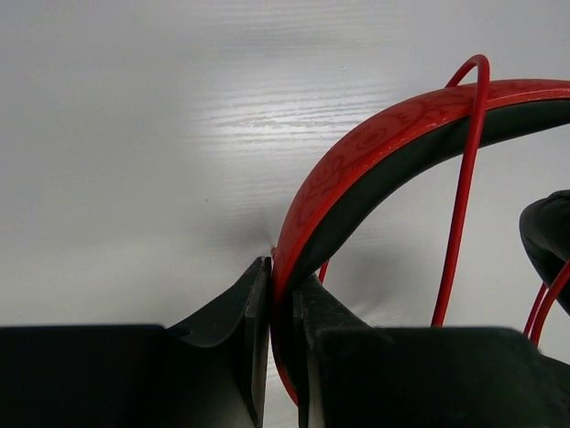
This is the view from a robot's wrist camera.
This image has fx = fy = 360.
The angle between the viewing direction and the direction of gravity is 13°.
